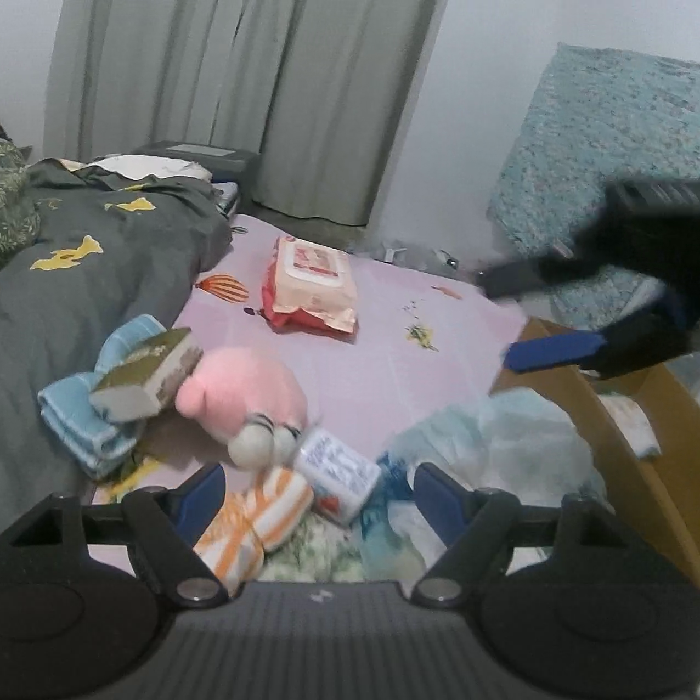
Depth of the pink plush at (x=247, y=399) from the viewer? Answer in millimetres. 259 mm.
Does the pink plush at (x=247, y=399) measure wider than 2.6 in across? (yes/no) Yes.
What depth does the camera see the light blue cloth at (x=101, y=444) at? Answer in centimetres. 22.6 cm.
